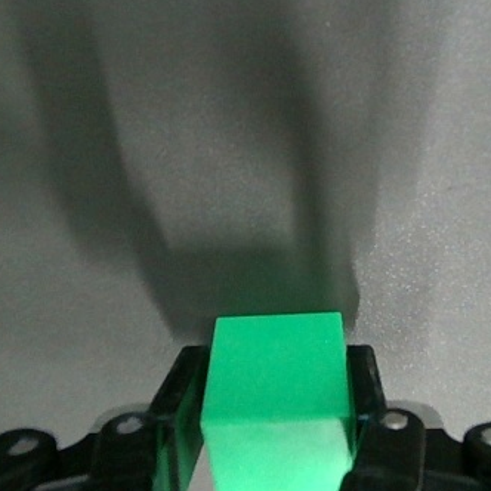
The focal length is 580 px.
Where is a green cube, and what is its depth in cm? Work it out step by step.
Position in the image: (275, 410)
Edge pixels: (202, 414), (350, 407)
Apparent size = sqrt((350 - 202)^2 + (414 - 407)^2) = 148 px
Physical size: about 3.4 cm
Depth = focal length * physical size / apparent size = 580 * 3.4 / 148 = 13.3 cm
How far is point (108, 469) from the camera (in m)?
0.098
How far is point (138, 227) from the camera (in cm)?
13.9
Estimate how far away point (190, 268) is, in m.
0.146
